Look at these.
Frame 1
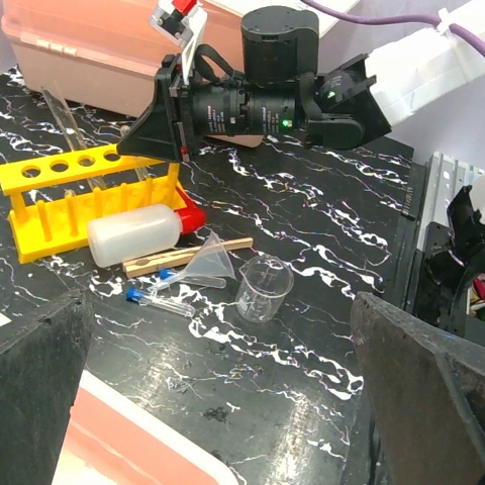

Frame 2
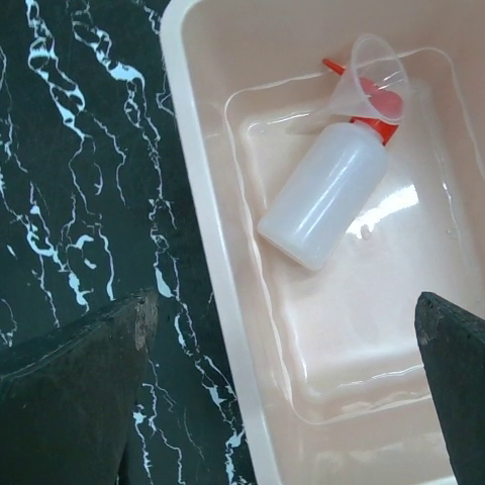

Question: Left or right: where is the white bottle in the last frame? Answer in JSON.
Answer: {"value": "right"}

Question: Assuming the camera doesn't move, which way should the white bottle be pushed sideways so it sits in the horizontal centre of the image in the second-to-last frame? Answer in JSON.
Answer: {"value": "right"}

